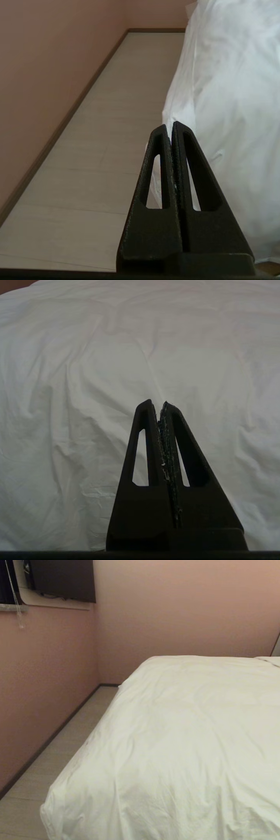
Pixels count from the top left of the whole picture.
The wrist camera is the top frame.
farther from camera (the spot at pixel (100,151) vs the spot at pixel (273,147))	The spot at pixel (100,151).
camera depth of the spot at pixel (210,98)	46.0 cm.
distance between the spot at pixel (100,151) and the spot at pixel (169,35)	164.0 cm.
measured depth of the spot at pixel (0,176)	91.6 cm.
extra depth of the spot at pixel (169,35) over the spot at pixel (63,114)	101.6 cm.
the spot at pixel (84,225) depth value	87.9 cm.
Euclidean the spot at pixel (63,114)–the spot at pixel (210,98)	103.4 cm.
